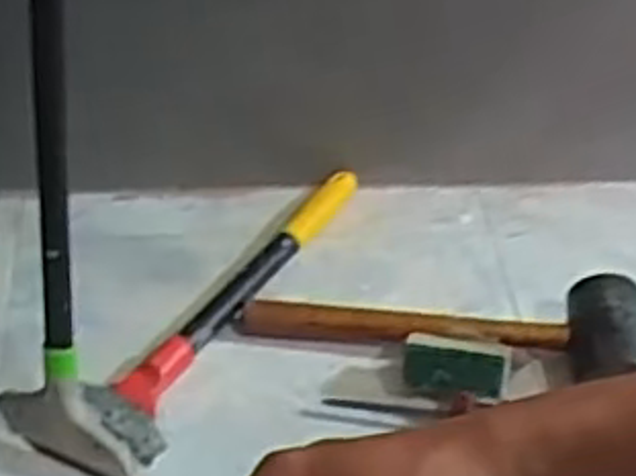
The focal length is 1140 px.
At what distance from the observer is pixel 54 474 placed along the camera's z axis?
0.738 metres

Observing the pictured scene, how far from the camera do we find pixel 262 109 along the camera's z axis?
1.004 m

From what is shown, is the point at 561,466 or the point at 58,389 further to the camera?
the point at 58,389

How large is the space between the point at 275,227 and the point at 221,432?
215mm

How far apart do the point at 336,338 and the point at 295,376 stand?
1.76 inches

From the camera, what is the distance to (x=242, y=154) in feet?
3.374

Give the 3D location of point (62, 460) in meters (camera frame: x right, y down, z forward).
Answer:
(-0.169, 0.147, 0.741)

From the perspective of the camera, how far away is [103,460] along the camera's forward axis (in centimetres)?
73.1

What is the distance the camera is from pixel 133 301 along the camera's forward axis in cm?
88.7

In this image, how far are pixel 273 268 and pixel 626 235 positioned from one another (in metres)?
0.297

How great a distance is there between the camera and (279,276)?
87.3 centimetres

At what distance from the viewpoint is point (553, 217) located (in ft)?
3.206

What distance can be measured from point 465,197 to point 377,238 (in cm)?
10.3

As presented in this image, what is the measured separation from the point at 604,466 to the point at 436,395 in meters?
0.331

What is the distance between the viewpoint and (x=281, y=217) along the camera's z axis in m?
0.937

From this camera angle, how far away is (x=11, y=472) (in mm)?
735

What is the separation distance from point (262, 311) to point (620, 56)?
0.350 meters

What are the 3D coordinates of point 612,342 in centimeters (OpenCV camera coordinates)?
(20.0, 7.1, 79.8)

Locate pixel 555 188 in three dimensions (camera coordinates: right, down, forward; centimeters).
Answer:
(20.4, -4.2, 101.1)
